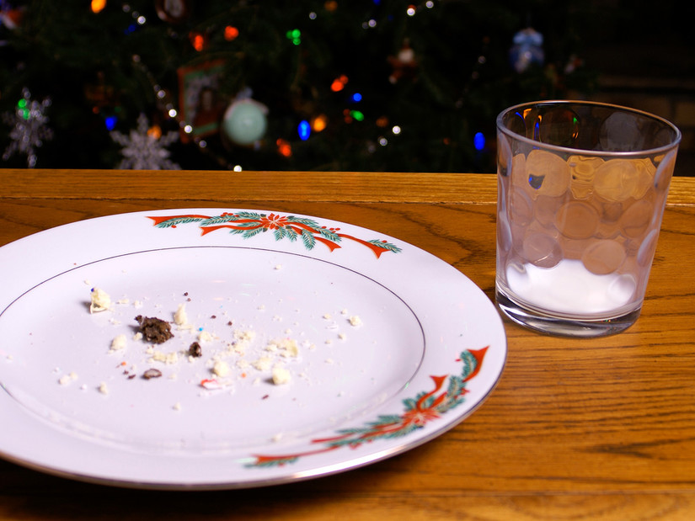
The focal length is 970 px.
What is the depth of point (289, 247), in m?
0.510
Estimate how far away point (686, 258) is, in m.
0.524
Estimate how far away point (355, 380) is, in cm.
41.3
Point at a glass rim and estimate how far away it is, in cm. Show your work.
Pixel: (584, 150)
Opposite edges: (494, 120), (680, 137)
Size in pixels = √((680 - 494)² + (137 - 120)²) = 187 px
Real size ≈ 8.2 cm
Distance from the camera = focal length × real size / size in pixels = 970 × 8.2 / 187 = 42.5 cm
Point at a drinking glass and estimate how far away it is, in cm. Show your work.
Pixel: (579, 214)
Opposite edges: (562, 334), (594, 103)
Size in pixels = √((594 - 562)² + (334 - 103)²) = 233 px
Real size ≈ 10.5 cm
Distance from the camera = focal length × real size / size in pixels = 970 × 10.5 / 233 = 43.7 cm
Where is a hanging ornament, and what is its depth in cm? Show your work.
Pixel: (28, 128)
Opposite edges: (29, 167), (30, 93)
Size in pixels = √((30 - 29)² + (167 - 93)²) = 74 px
Real size ≈ 8.9 cm
Distance from the camera = focal length × real size / size in pixels = 970 × 8.9 / 74 = 116.7 cm
